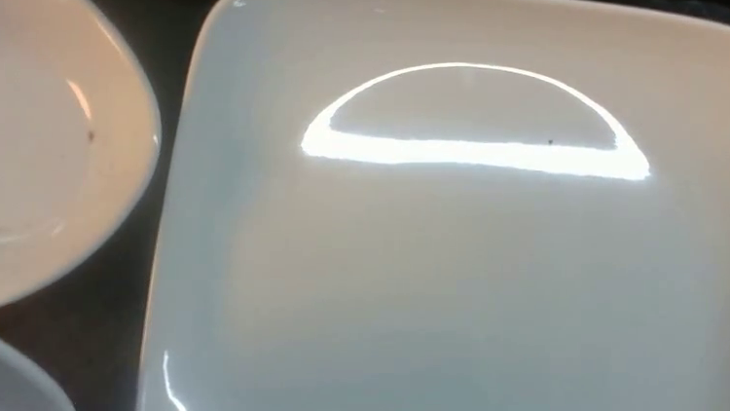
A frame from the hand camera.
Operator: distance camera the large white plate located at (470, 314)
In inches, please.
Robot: About 13.6 inches from the camera.
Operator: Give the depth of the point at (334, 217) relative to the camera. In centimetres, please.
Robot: Around 35.3 centimetres.
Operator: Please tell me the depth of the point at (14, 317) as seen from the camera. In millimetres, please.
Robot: The point at (14, 317) sits about 354 millimetres away.
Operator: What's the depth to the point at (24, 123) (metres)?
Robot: It's about 0.365 metres away.
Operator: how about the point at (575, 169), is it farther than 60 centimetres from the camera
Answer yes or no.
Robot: no
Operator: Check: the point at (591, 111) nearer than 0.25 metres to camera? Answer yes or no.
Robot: no
